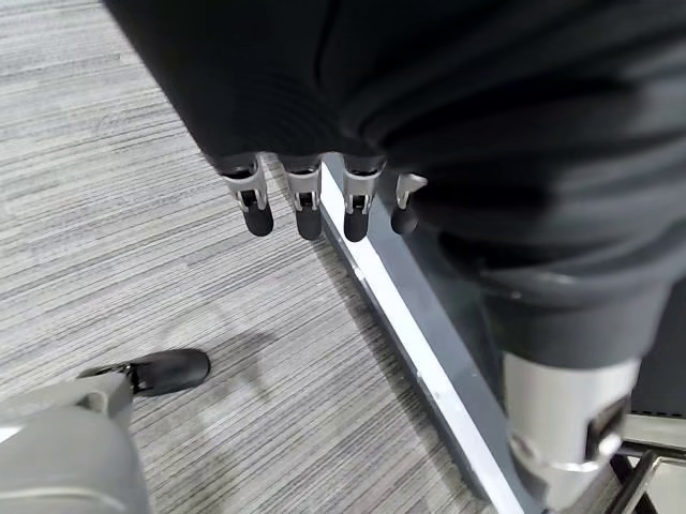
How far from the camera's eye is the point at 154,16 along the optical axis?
52 millimetres

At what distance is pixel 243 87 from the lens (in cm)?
6.7

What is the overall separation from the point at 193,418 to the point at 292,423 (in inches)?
6.34

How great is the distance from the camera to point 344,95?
0.061 m

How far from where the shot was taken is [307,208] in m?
0.169

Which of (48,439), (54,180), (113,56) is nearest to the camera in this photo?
(48,439)

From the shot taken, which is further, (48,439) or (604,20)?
(48,439)

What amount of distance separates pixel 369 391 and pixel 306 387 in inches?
4.89

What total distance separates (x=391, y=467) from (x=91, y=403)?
0.512 meters

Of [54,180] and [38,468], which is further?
[54,180]

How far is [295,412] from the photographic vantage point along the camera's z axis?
1.946ft

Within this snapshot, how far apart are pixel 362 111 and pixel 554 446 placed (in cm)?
9.0

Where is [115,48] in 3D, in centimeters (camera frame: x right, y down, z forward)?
(-44.7, -44.0, 63.3)

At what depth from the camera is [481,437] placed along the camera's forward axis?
1.744ft

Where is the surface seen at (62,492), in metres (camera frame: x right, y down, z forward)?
(-0.169, 0.126, 0.195)

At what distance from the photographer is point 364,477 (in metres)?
0.608

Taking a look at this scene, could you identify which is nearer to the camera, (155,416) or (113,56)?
(155,416)

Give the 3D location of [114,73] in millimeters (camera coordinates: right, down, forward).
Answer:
(-440, -386, 623)

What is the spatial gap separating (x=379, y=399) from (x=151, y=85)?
29.50 inches

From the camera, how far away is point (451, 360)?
544 mm

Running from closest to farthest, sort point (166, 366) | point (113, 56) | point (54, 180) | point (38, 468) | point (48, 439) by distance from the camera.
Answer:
1. point (38, 468)
2. point (48, 439)
3. point (166, 366)
4. point (54, 180)
5. point (113, 56)

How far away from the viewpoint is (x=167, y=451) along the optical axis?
52.4 cm

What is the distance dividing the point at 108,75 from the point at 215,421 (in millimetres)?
660
